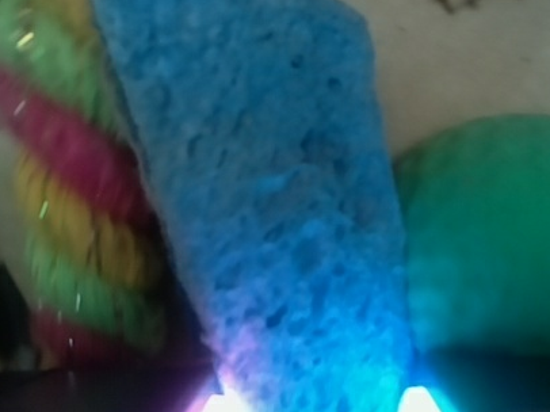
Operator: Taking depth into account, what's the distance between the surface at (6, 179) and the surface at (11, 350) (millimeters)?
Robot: around 29 mm
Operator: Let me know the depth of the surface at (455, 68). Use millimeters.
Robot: around 67 mm
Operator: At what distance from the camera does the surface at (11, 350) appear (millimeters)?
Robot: around 75 mm
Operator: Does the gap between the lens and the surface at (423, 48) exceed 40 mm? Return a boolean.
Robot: true
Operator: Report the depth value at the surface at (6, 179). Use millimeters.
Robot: around 70 mm
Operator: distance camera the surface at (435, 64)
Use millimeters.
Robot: around 67 mm
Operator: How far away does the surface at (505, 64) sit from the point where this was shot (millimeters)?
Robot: around 66 mm
